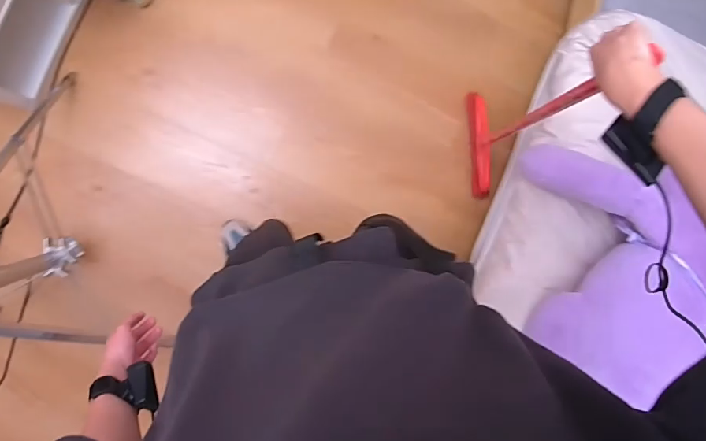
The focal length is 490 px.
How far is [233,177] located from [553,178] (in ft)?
2.989

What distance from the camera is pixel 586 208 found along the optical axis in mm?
1191

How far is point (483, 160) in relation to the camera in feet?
4.640

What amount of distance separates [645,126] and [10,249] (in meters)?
1.613

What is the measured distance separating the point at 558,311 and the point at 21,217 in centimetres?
154.6

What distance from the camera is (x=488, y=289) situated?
126.2cm

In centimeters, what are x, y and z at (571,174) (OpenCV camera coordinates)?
(54.8, -10.9, 112.0)

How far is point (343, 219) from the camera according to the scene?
1466mm

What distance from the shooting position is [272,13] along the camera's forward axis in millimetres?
1457

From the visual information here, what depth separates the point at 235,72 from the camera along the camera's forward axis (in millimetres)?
1456

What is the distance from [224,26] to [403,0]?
0.620 m

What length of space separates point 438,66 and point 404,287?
130.1 cm

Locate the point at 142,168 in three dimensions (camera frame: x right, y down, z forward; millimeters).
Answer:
(-627, -159, 1358)

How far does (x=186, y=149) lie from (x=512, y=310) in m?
1.043

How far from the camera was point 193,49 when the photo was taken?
142.6 centimetres

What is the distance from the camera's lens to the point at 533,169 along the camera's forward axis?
45.86 inches

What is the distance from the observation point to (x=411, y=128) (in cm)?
154.6

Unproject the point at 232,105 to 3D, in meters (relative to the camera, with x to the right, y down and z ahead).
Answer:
(-0.368, -0.361, 1.447)
